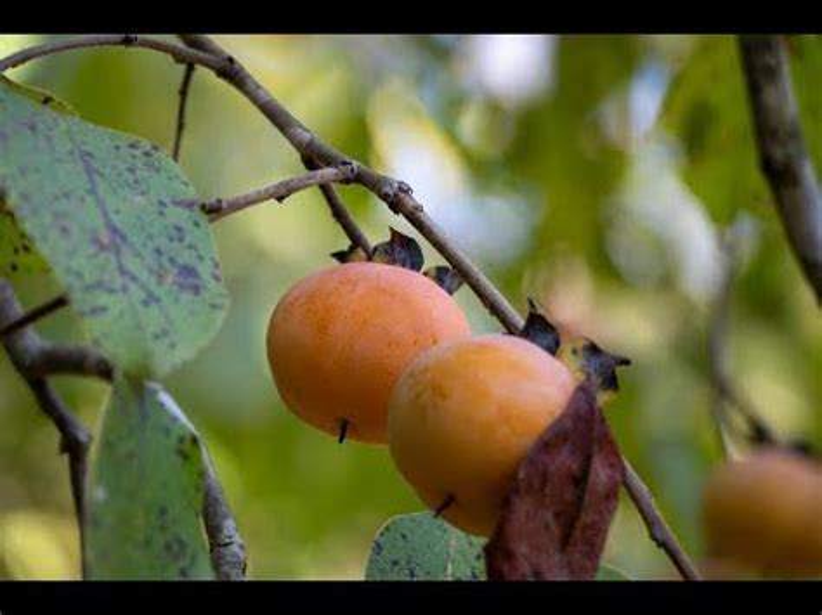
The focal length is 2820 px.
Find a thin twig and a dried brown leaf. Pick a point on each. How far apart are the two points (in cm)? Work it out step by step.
Thin twig: pixel (434, 238), depth: about 54.4 cm
Dried brown leaf: pixel (561, 499), depth: about 49.4 cm
Gap in the image plane: about 5.2 cm
Depth gap = 54.4 - 49.4 = 5.0 cm
Distance = sqrt(gap in the image plane^2 + depth gap^2) = sqrt(5.2^2 + 5.0^2) = 7.2 cm
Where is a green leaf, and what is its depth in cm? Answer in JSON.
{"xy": [146, 491], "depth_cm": 48.6}
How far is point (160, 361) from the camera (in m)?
0.49
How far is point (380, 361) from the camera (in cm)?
55.1
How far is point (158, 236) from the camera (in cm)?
51.5
